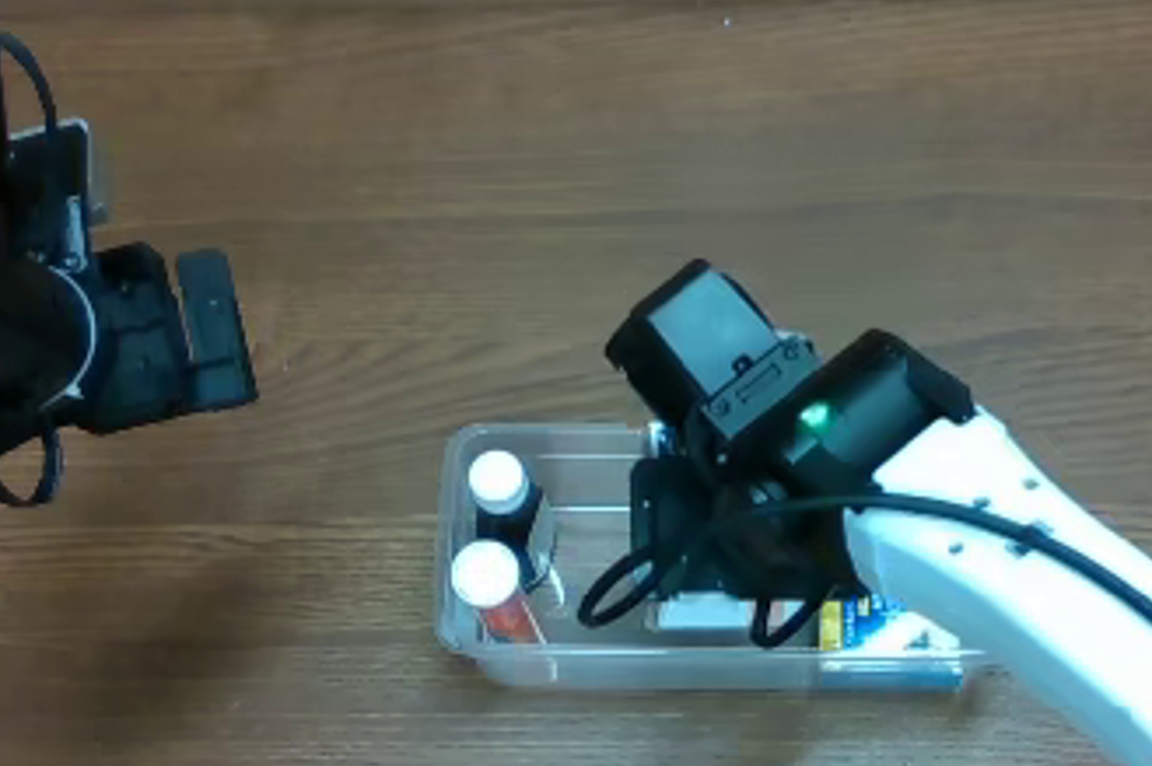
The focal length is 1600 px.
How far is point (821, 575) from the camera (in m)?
0.74
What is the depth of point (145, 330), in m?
0.64
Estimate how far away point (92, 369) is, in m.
0.63
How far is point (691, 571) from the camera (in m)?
0.73
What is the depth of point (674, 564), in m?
0.73
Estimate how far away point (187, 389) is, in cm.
64.4
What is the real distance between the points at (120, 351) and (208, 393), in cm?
3.8
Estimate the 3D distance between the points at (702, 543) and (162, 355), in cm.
25.0
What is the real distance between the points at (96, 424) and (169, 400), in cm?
3.2
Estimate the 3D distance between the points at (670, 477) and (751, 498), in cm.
17.3
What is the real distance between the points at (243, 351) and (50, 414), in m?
0.08
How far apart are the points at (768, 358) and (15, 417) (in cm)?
30.3
